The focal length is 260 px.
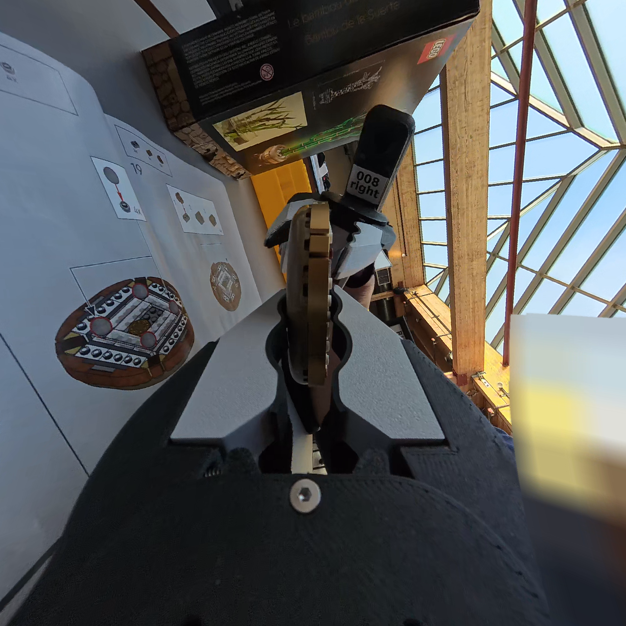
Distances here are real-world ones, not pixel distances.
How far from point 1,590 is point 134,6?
1.226 feet

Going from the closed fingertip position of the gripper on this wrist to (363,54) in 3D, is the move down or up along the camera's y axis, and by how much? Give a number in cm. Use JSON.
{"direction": "up", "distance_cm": 19.0}

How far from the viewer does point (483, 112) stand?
3.684 metres

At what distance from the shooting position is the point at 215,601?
0.127 ft

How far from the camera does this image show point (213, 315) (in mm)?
223

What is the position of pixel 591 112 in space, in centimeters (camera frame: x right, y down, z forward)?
(497.3, -357.8, 468.3)

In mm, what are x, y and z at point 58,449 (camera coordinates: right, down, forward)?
(-87, 47, 90)

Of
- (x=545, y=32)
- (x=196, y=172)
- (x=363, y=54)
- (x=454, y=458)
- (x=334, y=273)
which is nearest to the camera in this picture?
(x=454, y=458)

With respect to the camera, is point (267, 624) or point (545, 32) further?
point (545, 32)

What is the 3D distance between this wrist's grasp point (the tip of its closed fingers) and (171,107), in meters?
0.213

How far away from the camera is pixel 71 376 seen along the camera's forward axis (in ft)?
0.317

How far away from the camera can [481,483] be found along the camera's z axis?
55 mm

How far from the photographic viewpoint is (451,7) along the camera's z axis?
19.7cm

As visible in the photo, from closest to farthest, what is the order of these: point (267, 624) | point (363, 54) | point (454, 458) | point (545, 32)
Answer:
point (267, 624), point (454, 458), point (363, 54), point (545, 32)

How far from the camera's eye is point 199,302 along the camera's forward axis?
0.207 m

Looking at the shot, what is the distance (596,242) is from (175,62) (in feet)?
23.326

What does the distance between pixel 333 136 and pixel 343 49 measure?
0.454 feet

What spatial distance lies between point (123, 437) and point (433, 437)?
0.249 feet

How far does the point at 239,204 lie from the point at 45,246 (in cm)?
30.8

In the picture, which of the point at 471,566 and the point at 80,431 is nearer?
the point at 471,566

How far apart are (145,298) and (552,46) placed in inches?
295.06

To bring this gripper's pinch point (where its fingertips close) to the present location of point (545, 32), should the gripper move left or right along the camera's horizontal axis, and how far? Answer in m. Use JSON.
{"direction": "right", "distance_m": 3.876}

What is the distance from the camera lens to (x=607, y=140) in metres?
4.831

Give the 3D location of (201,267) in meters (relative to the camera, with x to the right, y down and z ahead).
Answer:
(-0.095, -0.039, 0.224)

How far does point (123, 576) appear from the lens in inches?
1.62

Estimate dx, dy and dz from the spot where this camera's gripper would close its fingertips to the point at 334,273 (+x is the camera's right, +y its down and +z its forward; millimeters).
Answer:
(14, -10, 11)
